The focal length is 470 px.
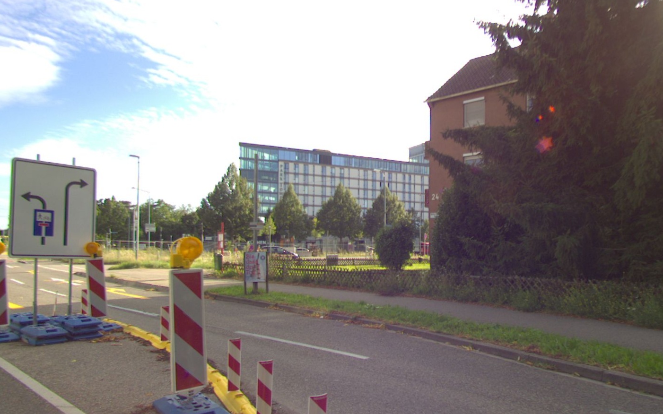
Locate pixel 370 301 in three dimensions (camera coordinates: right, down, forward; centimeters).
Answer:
(104, 241, 1223)

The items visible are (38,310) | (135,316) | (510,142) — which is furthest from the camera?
(510,142)

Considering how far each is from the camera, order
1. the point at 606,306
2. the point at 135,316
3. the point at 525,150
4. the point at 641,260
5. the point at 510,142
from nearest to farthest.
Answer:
the point at 606,306 < the point at 641,260 < the point at 135,316 < the point at 525,150 < the point at 510,142

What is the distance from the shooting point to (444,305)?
36.5 ft

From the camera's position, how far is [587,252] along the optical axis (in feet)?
34.7

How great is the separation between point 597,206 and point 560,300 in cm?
361

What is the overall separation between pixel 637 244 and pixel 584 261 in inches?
61.3

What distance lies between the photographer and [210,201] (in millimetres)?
76572

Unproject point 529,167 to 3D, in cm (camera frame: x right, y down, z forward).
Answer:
(566, -110, 1317)

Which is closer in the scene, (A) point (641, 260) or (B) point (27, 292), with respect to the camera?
(A) point (641, 260)

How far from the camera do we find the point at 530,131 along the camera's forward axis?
42.4 ft

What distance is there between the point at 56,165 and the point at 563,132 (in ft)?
38.8

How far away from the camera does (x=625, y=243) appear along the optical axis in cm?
1090

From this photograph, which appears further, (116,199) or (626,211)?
(626,211)

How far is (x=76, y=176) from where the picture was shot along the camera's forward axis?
8776 mm

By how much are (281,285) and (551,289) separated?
10.1m

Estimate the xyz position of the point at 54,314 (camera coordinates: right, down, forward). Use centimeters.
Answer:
(-613, 233, 1092)

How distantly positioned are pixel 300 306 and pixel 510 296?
4.95 metres

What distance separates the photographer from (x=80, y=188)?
880 cm

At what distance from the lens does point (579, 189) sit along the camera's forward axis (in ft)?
38.8

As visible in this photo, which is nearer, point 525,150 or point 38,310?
point 38,310

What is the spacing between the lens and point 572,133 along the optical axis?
37.8ft

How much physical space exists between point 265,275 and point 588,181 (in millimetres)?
9213
